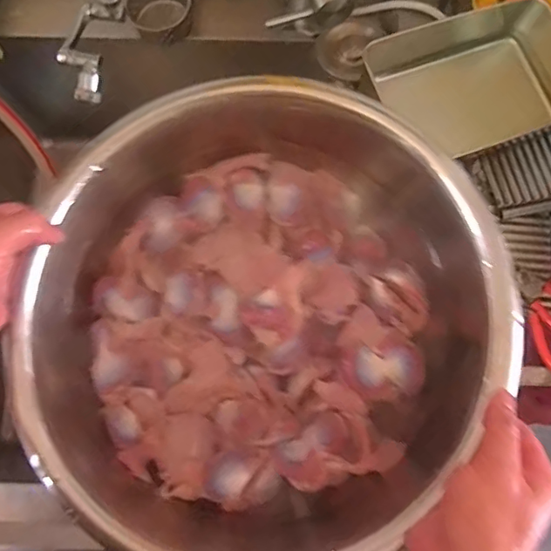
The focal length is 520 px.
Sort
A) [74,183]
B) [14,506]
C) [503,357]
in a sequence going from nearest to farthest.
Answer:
[503,357] < [74,183] < [14,506]

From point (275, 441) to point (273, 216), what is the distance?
0.195 metres

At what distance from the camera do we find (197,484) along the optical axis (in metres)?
0.435

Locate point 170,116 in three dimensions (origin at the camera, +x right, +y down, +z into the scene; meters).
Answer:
(-0.086, -0.131, 0.426)

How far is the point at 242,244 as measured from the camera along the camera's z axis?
1.579 ft

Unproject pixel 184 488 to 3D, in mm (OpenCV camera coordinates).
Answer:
(-74, 172, 433)

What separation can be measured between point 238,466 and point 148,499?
7.4cm

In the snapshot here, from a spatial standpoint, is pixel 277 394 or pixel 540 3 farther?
pixel 540 3

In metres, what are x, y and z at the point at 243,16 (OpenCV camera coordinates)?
(-0.039, -0.318, 0.629)

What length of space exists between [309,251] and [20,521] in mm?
392

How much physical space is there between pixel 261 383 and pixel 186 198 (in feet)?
0.583

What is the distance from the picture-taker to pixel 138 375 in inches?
17.91

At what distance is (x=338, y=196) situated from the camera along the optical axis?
48.1cm

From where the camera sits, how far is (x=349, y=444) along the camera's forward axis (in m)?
0.433

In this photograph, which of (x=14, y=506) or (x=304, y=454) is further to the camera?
(x=14, y=506)

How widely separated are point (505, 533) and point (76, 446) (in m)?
0.332

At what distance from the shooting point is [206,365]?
1.483 ft

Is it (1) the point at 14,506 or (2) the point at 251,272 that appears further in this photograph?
(1) the point at 14,506

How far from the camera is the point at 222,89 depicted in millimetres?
416

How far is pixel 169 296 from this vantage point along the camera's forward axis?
0.464 meters

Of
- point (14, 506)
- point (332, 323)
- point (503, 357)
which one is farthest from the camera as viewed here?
point (14, 506)

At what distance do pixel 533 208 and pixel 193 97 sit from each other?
0.379m

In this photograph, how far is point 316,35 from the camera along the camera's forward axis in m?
0.610
